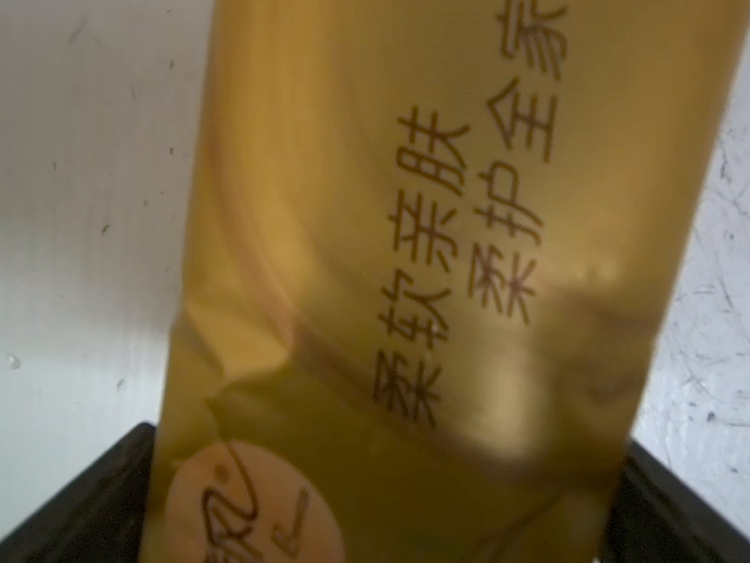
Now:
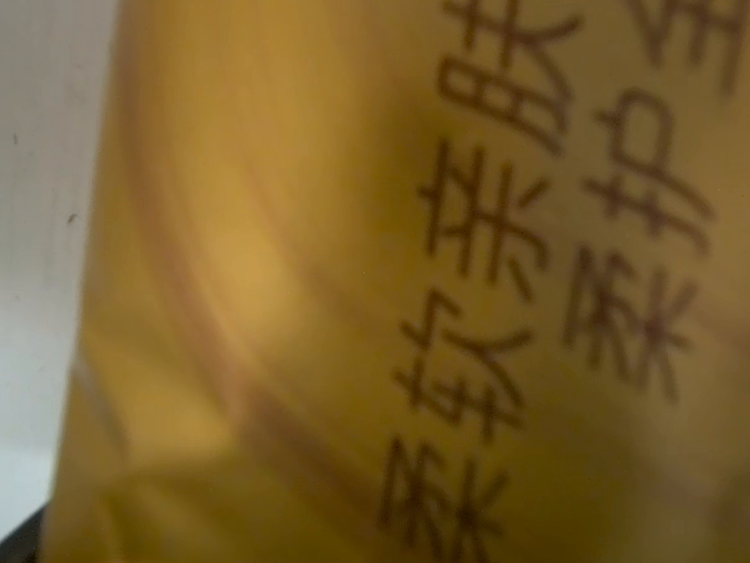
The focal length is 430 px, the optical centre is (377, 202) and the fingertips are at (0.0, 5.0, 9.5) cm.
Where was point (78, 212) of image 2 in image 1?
[114, 224]
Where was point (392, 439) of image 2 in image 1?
[378, 351]
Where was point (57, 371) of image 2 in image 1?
[95, 355]
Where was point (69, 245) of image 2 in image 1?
[106, 250]
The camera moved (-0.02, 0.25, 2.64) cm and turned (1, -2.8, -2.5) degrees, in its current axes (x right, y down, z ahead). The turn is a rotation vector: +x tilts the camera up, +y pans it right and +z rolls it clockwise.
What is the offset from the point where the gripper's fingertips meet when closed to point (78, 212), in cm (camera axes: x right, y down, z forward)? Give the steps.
Match in image 1: (114, 224)
Lens distortion: small
Corrected for the turn = (114, 224) rotated by (-1, 2.8, 2.5) degrees = (141, 220)
Parallax in x = 141 − 78 = 63 px
Pixels from centre = 141 − 377 = -236 px
Depth = (focal length × move right − pixels from centre × move ahead) ÷ parallax = (430 × (-0.02) − (-236) × 2.64) ÷ 63 = (-8.6 − (-623.04)) ÷ 63 = 614.44 ÷ 63 = 9.8 cm
Right of the camera = (x − centre x) × depth ÷ focal length = (78 − 377) × 9.8 ÷ 430 = -6.8 cm
Down from the camera = (y − centre y) × depth ÷ focal length = (212 − 202) × 9.8 ÷ 430 = 0.2 cm
Offset = (right, down, depth) − fingertips = (-6.8, 0.2, 9.8) − (0.0, 5.0, 9.5) = (-6.8, -4.8, 0.3) cm
If I closed now, would that point be between the fingertips? no
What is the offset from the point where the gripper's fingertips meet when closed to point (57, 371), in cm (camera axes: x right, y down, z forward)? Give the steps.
Match in image 1: (95, 355)
Lens distortion: small
Corrected for the turn = (95, 355) rotated by (-1, 2.8, 2.5) degrees = (116, 347)
Parallax in x = 116 − 57 = 59 px
Pixels from centre = 116 − 377 = -261 px
Depth = (focal length × move right − pixels from centre × move ahead) ÷ parallax = (430 × (-0.02) − (-261) × 2.64) ÷ 59 = (-8.6 − (-689.04)) ÷ 59 = 680.44 ÷ 59 = 11.5 cm
Right of the camera ≈ -8.6 cm
Down from the camera ≈ 4.2 cm
Offset = (right, down, depth) − fingertips = (-8.6, 4.2, 11.5) − (0.0, 5.0, 9.5) = (-8.6, -0.8, 2.0) cm
If I closed now, would that point be between the fingertips? no
